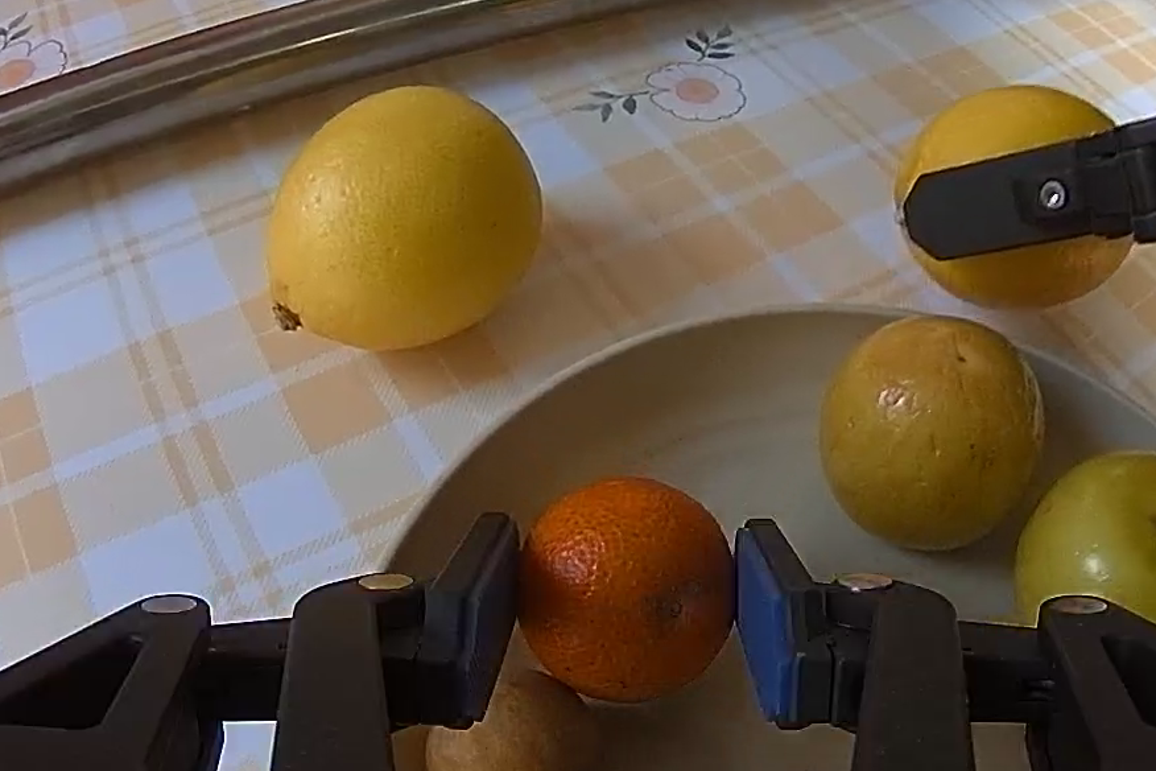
1. In a horizontally flipped copy of this image, which side of the lemon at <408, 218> would the orange at <627, 569> be on, left or right?
Left.
2. If a scanner read the photo column by column starting from the right, which would it reach first: the lemon or the orange at <627, 569>?
The orange.
